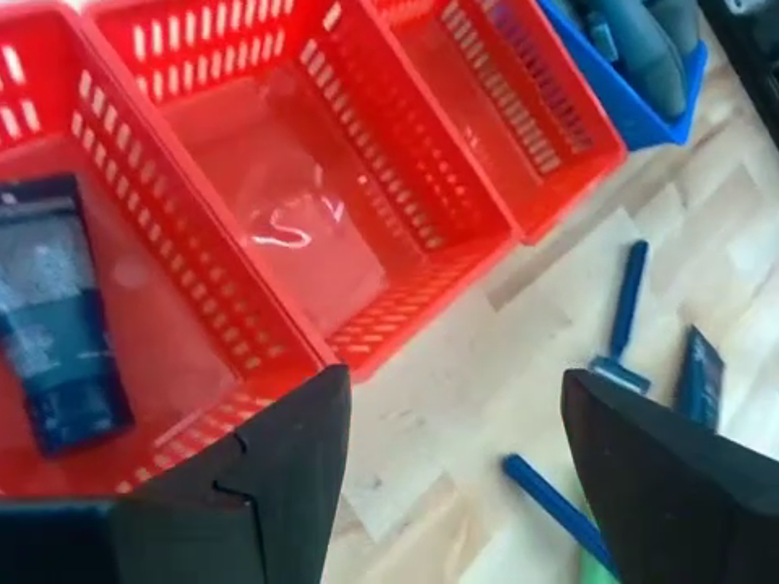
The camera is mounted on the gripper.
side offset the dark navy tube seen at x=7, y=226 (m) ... left: 0.159
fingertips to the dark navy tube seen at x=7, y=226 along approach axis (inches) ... 3.6
